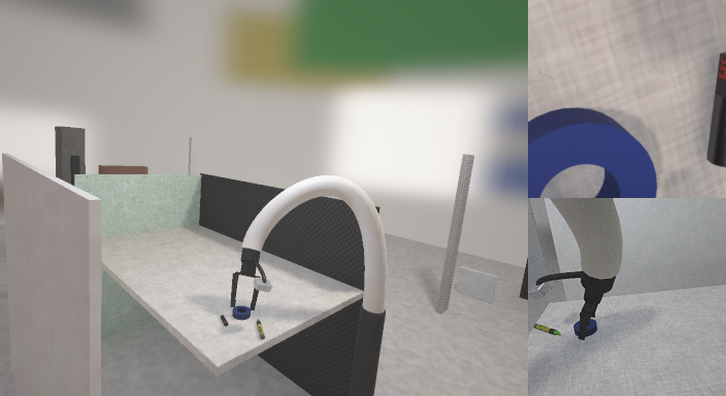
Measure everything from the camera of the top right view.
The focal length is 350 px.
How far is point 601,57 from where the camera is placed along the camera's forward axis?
13.7 cm

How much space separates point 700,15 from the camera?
149 millimetres

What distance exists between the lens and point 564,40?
0.424 ft

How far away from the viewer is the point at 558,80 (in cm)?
13.3

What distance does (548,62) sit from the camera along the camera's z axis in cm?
12.9

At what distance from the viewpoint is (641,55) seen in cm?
14.3

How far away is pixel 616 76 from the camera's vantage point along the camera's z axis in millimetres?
142

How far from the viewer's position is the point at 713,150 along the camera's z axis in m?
0.161

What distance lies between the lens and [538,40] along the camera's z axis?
126mm
